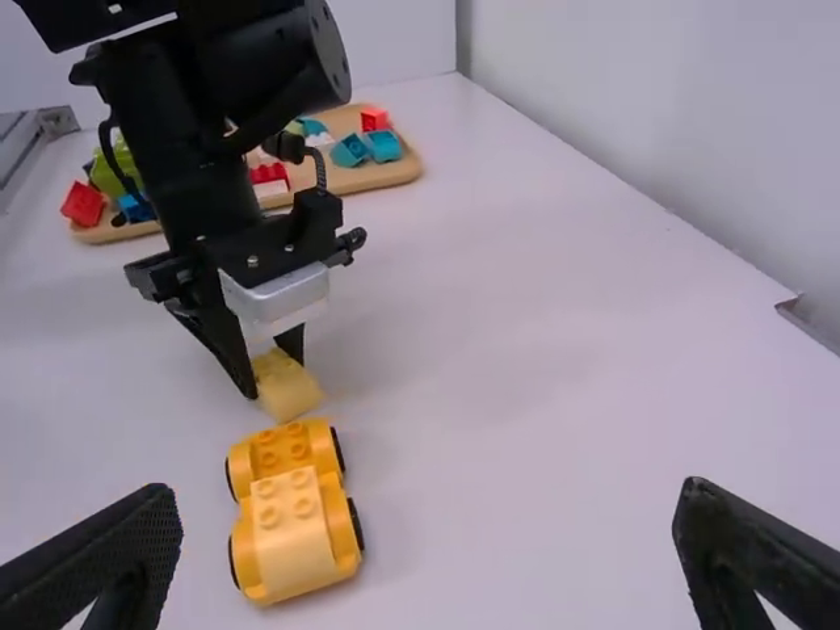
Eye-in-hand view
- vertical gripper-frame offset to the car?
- The car is 4.3 inches down.
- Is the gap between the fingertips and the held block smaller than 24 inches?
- Yes.
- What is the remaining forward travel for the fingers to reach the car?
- 3.8 inches or so.
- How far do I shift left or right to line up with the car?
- Should be 2.3 inches to the left.
